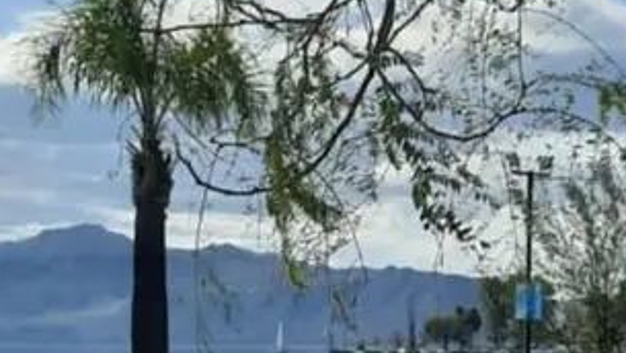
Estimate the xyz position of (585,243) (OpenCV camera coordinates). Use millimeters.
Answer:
(5654, 1384, 40563)

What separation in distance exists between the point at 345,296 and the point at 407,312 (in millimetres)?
6762

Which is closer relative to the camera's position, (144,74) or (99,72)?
(144,74)

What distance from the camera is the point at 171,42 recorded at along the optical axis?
6.08 m

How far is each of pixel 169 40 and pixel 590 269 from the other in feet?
119

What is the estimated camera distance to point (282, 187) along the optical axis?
5.56 m

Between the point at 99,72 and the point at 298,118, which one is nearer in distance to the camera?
the point at 298,118

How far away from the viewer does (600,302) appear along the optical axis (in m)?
41.7

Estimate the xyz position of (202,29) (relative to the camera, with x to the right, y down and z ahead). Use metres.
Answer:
(-0.33, -0.43, 5.76)

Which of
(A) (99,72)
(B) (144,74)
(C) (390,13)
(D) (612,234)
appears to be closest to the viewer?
(C) (390,13)

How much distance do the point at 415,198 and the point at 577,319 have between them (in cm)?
3774

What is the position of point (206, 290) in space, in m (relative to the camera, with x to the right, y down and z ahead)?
(-0.34, 0.36, 6.11)

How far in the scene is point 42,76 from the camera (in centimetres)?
1924

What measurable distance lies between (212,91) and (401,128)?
1.50 m

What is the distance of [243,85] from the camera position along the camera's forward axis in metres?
6.78

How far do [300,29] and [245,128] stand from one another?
1.96ft

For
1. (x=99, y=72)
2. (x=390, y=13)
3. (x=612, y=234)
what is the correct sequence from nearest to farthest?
(x=390, y=13)
(x=99, y=72)
(x=612, y=234)

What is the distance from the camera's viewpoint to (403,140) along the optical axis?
17.6 feet

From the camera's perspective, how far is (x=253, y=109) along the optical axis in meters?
6.47

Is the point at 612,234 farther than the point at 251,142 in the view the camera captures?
Yes

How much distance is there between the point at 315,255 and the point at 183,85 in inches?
73.4

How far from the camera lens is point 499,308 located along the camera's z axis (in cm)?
732

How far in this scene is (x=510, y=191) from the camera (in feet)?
18.4
